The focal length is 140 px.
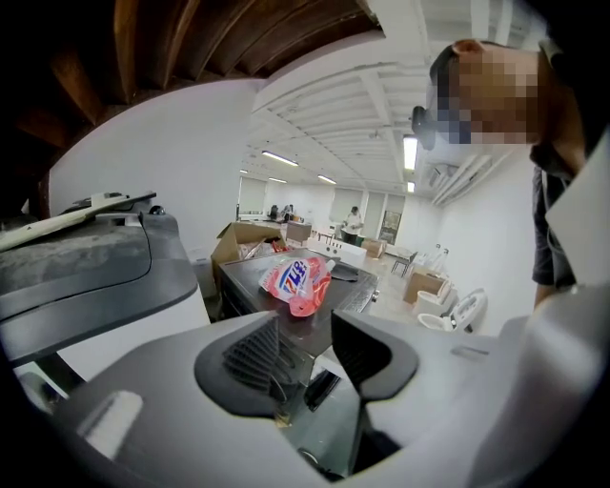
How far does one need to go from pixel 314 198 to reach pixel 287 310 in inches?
199.22

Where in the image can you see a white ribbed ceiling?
(334, 95)

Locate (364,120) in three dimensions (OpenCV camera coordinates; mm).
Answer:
(847, -1844, 1686)

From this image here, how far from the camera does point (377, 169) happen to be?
367.0 centimetres

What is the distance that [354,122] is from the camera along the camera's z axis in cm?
181.5

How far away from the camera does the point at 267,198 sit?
522.7 centimetres

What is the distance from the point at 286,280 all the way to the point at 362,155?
144.95 inches

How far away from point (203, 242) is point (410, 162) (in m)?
3.215

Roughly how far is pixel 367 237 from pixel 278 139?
13.580ft

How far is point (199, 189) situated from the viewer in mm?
1073

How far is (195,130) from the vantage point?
32.55 inches

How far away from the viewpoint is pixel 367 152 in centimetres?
274.4

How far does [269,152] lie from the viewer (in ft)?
9.879

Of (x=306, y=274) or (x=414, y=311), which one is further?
(x=414, y=311)

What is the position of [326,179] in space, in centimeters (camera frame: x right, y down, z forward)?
(62.4, -217.2, 465.5)

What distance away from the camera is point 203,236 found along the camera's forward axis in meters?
1.244

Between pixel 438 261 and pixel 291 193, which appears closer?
pixel 438 261

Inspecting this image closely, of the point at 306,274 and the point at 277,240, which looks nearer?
the point at 306,274

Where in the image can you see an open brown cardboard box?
(240, 240)
